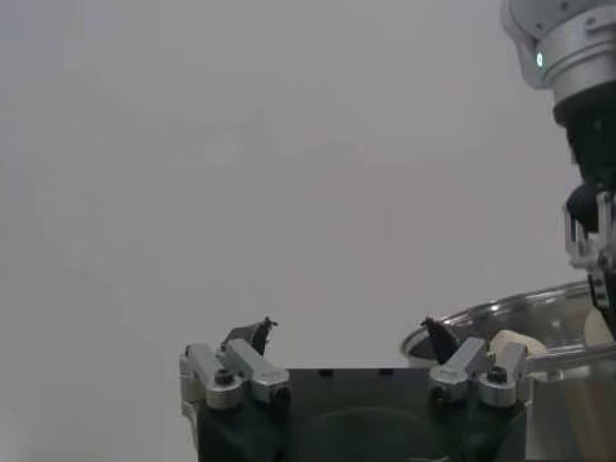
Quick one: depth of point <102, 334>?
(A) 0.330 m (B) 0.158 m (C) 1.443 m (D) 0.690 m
D
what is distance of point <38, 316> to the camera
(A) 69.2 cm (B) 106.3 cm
A
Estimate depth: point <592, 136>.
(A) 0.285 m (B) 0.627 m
A
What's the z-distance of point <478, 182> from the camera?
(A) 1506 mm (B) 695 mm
B
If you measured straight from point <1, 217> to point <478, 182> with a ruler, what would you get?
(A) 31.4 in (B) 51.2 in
A
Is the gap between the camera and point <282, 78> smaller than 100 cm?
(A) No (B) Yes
B
